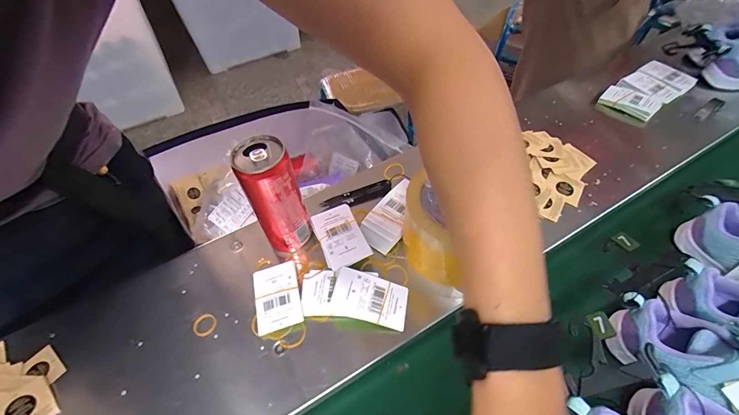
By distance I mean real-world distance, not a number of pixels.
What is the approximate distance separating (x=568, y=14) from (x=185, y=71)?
2095mm

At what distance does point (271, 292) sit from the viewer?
16.01 inches

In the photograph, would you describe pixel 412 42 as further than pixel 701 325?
No

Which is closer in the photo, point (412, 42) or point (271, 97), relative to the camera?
point (412, 42)

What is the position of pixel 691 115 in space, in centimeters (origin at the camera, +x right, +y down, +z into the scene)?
(48.8, -13.9, 54.2)

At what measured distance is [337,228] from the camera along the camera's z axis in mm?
434

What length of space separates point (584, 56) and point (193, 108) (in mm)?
1883

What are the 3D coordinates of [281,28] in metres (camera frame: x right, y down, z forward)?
(-0.480, -0.978, 1.948)

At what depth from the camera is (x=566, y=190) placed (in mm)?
480

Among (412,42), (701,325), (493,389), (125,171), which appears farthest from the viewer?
(125,171)

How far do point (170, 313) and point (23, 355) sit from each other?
15.2 cm

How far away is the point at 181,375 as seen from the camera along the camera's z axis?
35.9cm

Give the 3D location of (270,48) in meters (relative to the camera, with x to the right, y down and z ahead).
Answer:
(-0.563, -0.907, 2.034)

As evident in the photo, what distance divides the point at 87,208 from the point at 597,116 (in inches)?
28.58

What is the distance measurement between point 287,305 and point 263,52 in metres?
1.998

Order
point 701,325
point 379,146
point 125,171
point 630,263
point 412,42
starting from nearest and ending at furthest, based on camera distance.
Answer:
point 412,42, point 701,325, point 630,263, point 125,171, point 379,146

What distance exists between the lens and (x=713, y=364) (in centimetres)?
30.3

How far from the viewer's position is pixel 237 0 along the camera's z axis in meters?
1.936

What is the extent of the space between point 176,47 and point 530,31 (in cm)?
207.6

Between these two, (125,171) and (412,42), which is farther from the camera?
(125,171)

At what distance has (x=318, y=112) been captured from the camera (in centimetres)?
69.1

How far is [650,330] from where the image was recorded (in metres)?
0.337

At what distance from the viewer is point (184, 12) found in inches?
79.15
